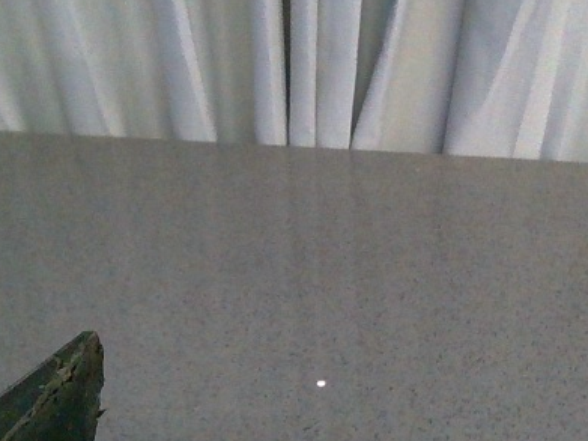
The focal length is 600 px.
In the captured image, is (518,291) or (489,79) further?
(489,79)

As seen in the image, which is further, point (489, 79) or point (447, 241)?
point (489, 79)

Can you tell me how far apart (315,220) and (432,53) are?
217 millimetres

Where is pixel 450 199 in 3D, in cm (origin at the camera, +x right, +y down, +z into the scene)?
(15.7, -2.1, 59.9)

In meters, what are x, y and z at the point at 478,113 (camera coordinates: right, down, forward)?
(0.192, -0.111, 0.618)

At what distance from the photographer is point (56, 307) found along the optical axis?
1.576 feet

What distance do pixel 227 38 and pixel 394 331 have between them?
38.4 centimetres

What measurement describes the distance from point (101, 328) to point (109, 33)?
0.390 m

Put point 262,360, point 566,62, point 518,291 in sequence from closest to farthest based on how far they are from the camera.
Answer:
point 262,360
point 518,291
point 566,62

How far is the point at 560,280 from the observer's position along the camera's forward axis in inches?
19.02

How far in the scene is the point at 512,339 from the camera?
0.431 meters

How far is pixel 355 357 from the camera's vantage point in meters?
0.424

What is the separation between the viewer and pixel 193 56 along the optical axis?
66.9 cm

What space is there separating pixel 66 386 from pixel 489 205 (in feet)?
1.811

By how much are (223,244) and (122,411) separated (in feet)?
0.640

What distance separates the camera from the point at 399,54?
2.015ft

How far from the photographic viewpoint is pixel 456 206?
1.928ft

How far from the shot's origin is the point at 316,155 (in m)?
0.696

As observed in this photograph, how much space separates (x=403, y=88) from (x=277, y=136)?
0.156 m

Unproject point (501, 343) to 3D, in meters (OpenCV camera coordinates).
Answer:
(0.150, 0.089, 0.429)

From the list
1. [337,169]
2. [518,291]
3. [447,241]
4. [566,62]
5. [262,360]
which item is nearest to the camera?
[262,360]

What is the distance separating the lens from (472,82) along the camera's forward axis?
23.77 inches

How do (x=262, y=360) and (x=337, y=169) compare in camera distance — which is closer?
(x=262, y=360)
